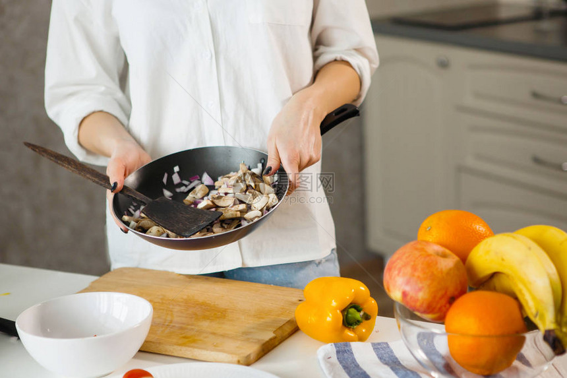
(1) Find which of the orange at 484,331 and the yellow bell pepper at 337,310 lies farther from the camera.
Solution: the yellow bell pepper
(2) Order the red apple at 425,278 and the white ceramic bowl at 86,332 by distance to the camera: which is closest?
Solution: the red apple
(3) What's the length of the vector from the white ceramic bowl at 86,332 to the yellow bell pepper at 337,310?
Solution: approx. 29.1 centimetres
(4) Is the gap between the camera and the wooden spatula at 152,207 smaller than 60 centimetres? Reply YES or NO.
Solution: NO
(5) From the camera, how far is the black frying pan at 215,169?
Solution: approx. 136.8 centimetres
